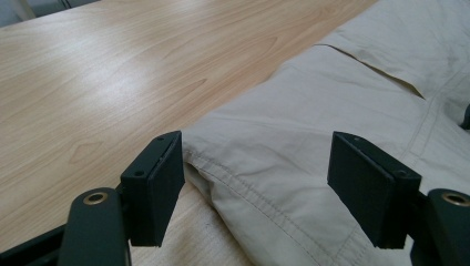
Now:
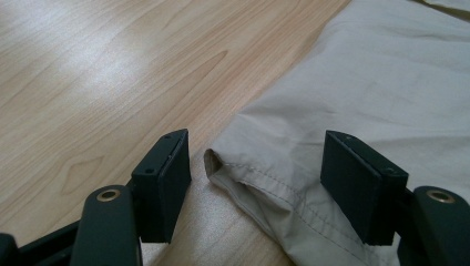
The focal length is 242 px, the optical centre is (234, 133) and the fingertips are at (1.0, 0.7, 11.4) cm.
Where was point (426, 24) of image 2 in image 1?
[351, 74]
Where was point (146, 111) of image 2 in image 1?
[139, 114]
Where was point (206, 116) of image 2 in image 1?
[181, 122]
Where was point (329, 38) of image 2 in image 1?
[279, 72]
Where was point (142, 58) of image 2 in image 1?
[143, 78]
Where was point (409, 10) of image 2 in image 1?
[343, 62]
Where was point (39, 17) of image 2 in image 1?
[72, 43]
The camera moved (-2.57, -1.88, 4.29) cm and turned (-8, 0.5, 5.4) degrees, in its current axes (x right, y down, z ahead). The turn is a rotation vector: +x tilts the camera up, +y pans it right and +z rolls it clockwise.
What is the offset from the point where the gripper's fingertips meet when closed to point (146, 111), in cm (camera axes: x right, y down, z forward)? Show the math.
Same point in image 1: (139, 114)
Lens distortion: small
Without the rotation = (139, 114) rotated by (8, -0.5, -5.4) degrees = (132, 89)
Shift in y = 89 - 111 = -22 px
Pixels from centre = 89 - 133 = -44 px
Depth = (focal length · move down - pixels from centre · move ahead) / shift = (242 · (-1.88) - (-44) · 4.29) / (-22) = (-454.96 - (-188.76)) / (-22) = -266.2 / (-22) = 12.1 cm
Right of the camera = (x - centre x) · depth / focal length = (146 - 234) · 12.1 / 242 = -4.4 cm
Down from the camera = (y - centre y) · depth / focal length = (111 - 133) · 12.1 / 242 = -1.1 cm
From the fingertips = (right, down, depth) - fingertips = (-4.4, -1.1, 12.1) - (1.0, 0.7, 11.4) = (-5.4, -1.8, 0.7) cm
Is that point where the fingertips would close? no
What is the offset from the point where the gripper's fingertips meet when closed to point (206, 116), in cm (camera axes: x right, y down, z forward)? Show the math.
Same point in image 1: (181, 122)
Lens distortion: small
Without the rotation = (181, 122) rotated by (8, -0.5, -5.4) degrees = (176, 93)
Shift in x = 176 - 206 = -30 px
Pixels from centre = 176 - 234 = -58 px
Depth = (focal length · move right - pixels from centre · move ahead) / shift = (242 · (-2.57) - (-58) · 4.29) / (-30) = (-621.94 - (-248.82)) / (-30) = -373.12 / (-30) = 12.4 cm
Right of the camera = (x - centre x) · depth / focal length = (206 - 234) · 12.4 / 242 = -1.4 cm
Down from the camera = (y - centre y) · depth / focal length = (116 - 133) · 12.4 / 242 = -0.9 cm
From the fingertips = (right, down, depth) - fingertips = (-1.4, -0.9, 12.4) - (1.0, 0.7, 11.4) = (-2.4, -1.6, 1.0) cm
Is that point where the fingertips would close? maybe
